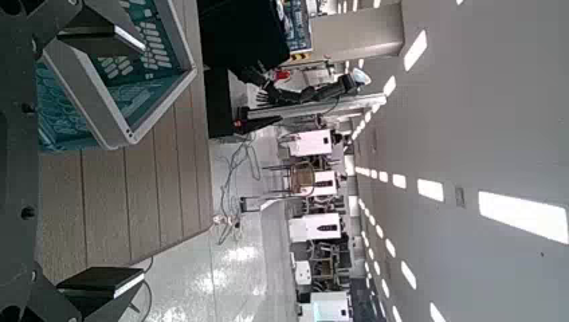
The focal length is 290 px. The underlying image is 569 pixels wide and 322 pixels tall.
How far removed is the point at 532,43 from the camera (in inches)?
87.17

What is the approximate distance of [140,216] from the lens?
1.679ft

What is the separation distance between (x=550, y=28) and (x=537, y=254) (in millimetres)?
1746

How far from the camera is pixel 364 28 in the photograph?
4.523 metres

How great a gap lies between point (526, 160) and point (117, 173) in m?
2.972

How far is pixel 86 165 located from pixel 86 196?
0.146 feet

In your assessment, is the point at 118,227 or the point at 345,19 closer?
the point at 118,227

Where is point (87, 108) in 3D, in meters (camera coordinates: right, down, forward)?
(-0.162, -0.045, 0.236)

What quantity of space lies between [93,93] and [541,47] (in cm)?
291.1

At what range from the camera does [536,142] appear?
2268 mm

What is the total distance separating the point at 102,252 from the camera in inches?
16.74

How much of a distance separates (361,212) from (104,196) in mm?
8970

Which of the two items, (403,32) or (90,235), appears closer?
(90,235)

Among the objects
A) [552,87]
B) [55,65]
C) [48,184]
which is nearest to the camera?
[55,65]

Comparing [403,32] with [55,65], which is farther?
[403,32]

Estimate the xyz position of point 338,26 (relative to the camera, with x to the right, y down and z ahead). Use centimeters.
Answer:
(78.7, -203.7, 429.4)

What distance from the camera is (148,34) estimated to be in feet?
1.312

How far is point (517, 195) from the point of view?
2.529 meters

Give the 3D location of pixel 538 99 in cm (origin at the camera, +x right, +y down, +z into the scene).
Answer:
(192.9, -48.2, 219.5)

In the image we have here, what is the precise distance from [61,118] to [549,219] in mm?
2961

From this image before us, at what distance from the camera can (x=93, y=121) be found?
24.1cm

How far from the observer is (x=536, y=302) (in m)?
2.426

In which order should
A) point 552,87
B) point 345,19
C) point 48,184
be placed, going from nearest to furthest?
point 48,184, point 552,87, point 345,19
